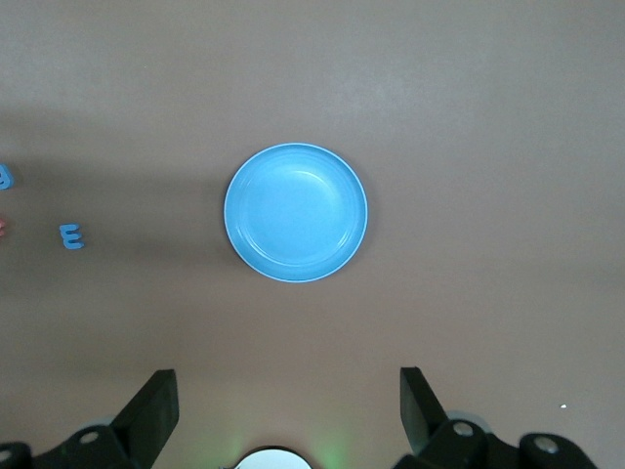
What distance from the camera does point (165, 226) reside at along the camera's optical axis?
0.544m

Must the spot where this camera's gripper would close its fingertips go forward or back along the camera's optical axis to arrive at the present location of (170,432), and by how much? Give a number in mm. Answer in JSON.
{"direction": "back", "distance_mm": 25}

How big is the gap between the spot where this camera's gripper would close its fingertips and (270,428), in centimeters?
55.3

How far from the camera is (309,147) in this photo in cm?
49.5

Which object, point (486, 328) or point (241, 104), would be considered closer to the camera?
point (241, 104)

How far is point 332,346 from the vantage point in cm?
60.3

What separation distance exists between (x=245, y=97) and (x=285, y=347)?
378 mm

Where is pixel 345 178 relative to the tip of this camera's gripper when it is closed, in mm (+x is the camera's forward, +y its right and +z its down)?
(360, 53, -140)

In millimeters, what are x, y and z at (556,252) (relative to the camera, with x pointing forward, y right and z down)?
(568, 366, 25)

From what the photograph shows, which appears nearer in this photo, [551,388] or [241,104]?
[241,104]

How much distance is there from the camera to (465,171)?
0.533 meters

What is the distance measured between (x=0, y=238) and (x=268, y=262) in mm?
390

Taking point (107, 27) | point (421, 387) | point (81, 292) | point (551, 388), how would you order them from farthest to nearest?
point (551, 388), point (81, 292), point (107, 27), point (421, 387)

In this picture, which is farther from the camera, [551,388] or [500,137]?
[551,388]

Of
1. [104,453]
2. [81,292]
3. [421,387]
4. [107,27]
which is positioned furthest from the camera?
[81,292]

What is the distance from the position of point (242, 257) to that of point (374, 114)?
267 mm

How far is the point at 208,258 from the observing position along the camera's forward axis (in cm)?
55.9

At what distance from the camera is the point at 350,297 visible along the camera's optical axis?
22.86 inches

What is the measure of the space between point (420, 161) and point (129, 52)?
411 mm

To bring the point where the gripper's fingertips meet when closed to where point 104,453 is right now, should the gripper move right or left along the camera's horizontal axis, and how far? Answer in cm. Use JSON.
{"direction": "left", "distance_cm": 4.3}

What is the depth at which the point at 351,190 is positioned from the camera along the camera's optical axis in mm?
528

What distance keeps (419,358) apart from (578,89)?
1.480ft

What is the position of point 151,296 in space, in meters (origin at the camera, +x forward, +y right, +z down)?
(0.573, -0.248, 0.092)

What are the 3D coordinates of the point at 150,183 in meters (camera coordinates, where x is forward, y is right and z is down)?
(0.527, -0.229, -0.074)

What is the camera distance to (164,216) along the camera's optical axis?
1.773 feet

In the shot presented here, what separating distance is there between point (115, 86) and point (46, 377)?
0.474m

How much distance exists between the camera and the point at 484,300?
0.587 m
